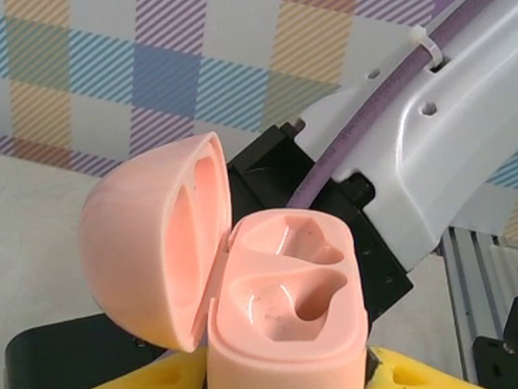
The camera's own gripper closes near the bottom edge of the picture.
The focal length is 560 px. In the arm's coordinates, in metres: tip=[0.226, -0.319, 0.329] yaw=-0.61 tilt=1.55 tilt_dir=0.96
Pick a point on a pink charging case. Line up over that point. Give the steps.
Pink charging case: at (272, 287)
Where the gripper would land: (286, 383)
Offset right in the picture ≈ -0.006 m
Offset up in the picture ≈ -0.005 m, ignoring height (the point only appears above the landing spot because of the viewpoint)
Picture right, in the arm's axes = (cos(yaw), sin(yaw)) = (cos(-0.61), sin(-0.61)) = (0.820, -0.573)
Picture up, in the arm's axes = (-sin(yaw), cos(yaw)) = (0.573, 0.820)
Move = offset right · picture right + offset up · picture up = -0.006 · (0.820, -0.573) + (-0.005) · (0.573, 0.820) = (-0.008, -0.001) m
New position = tip + move = (0.226, -0.319) + (-0.008, -0.001) = (0.218, -0.320) m
Distance to move = √((-0.008)² + (-0.001)²) = 0.008 m
Lined up before the move (within 0.02 m)? 0.008 < 0.02, so yes
